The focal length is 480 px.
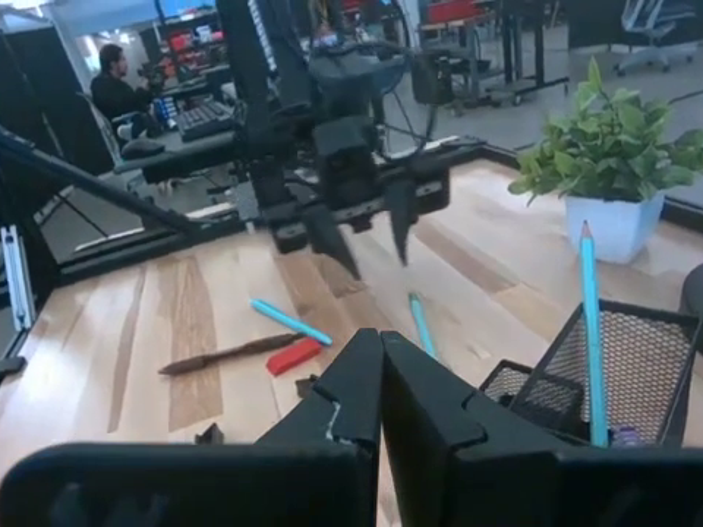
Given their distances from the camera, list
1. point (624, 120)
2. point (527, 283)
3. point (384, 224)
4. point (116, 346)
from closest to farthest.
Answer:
point (624, 120) → point (527, 283) → point (116, 346) → point (384, 224)

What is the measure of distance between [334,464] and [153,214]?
745 millimetres

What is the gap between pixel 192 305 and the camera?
56.6 cm

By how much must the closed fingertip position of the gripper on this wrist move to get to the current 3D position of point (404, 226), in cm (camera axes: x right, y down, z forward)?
(4.3, -5.4, 33.7)

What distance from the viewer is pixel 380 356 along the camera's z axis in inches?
3.51

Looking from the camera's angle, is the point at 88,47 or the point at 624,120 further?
the point at 88,47

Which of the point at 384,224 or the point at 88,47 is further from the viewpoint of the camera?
the point at 88,47

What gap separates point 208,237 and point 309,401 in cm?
71.4

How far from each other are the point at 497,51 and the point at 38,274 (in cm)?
536.1

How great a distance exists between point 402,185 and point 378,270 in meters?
0.127

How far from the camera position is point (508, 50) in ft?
16.634

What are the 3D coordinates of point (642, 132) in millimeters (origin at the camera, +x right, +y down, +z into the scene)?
(238, -107, 396)

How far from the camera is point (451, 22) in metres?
5.004

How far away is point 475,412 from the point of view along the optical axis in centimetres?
6.8

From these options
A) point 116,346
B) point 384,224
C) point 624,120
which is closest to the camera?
point 624,120

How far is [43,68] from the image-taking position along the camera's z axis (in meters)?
4.211

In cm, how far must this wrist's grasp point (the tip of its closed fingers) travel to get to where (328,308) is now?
39.1

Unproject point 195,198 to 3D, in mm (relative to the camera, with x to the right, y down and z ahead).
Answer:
(-402, -168, 1209)

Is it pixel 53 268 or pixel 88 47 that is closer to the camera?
pixel 53 268

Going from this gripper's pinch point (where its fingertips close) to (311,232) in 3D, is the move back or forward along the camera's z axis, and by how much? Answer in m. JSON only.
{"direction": "forward", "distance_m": 0.361}

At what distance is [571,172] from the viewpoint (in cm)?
42.4

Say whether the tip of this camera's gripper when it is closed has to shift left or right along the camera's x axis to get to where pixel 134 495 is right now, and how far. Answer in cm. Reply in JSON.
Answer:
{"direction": "left", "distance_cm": 2.3}

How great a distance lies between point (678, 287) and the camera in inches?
16.44

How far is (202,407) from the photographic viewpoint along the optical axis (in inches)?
15.59

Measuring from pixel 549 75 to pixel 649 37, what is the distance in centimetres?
96.4

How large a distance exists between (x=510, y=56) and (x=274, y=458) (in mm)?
5748

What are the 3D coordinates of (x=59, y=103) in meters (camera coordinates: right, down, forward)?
(-2.754, -1.511, 4.353)
